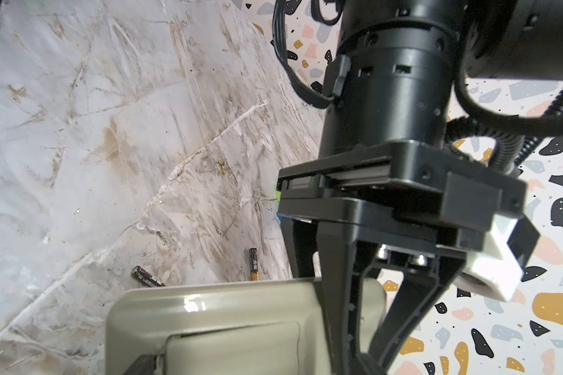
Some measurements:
Tell me: right or left, which direction moves the gripper away from the remote control seen at (x=208, y=307)? Return JSON.
=> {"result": "right"}
If we drive the gripper forward 30 millimeters, do the fingertips go past the point where they'd be even with the battery cover seen at (x=233, y=353)? Return JSON.
=> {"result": true}
How should the remote control seen at (x=208, y=307) be displaced, using the camera's left/right, up/down and forward/back directions, so that it sits where the battery cover seen at (x=233, y=353) is? Measure in millimetres. Positive means left and down and forward. Return JSON.
=> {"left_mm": -10, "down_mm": 19, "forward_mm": 3}
